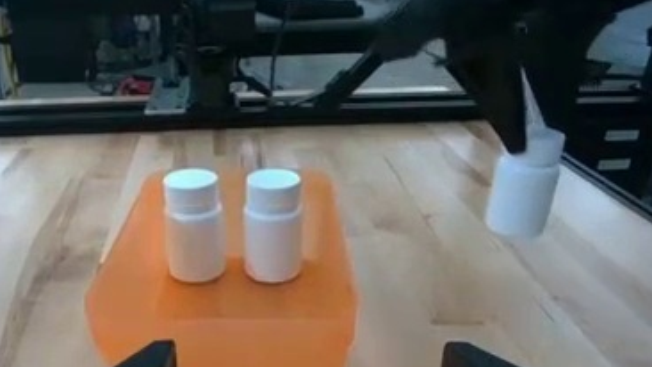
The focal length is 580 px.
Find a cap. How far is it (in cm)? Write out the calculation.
Pixel: (273, 182)
Opposite edges: (246, 192), (300, 192)
Size in pixels = 300 - 246 = 54 px
Actual size ≈ 3.5 cm
Depth = focal length × actual size / size in pixels = 580 × 3.5 / 54 = 37.6 cm
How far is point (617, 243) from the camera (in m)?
0.467
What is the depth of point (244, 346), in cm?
26.5
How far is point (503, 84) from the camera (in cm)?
35.2
